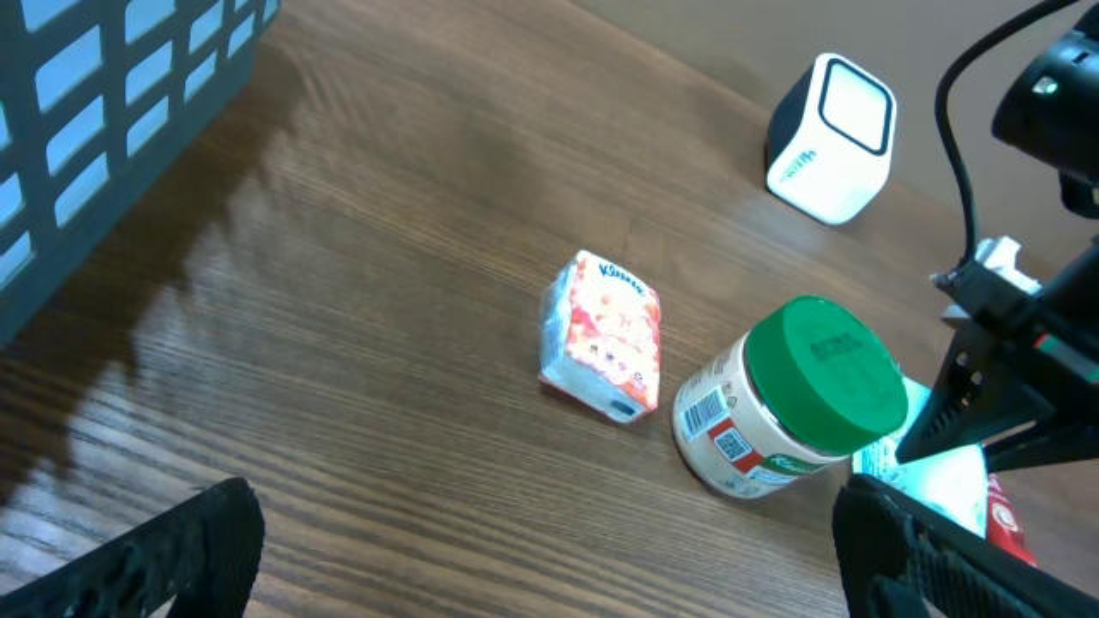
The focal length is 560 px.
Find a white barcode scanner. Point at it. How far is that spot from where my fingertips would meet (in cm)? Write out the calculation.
Where the fingertips would meet: at (545, 507), depth: about 9.5 cm
White barcode scanner: at (833, 121), depth: about 45.2 cm
Forward = object depth - fingertip depth = 45.2 - 9.5 = 35.7 cm
Right of the fingertips: about 23.2 cm
Down from the fingertips: about -18.8 cm
Straight-line distance = sqrt(forward^2 + right^2 + down^2) = sqrt(35.7^2 + 23.2^2 + (-18.8)^2) = 46.5 cm
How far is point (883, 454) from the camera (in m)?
0.305
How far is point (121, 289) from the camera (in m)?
0.209
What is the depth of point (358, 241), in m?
0.268
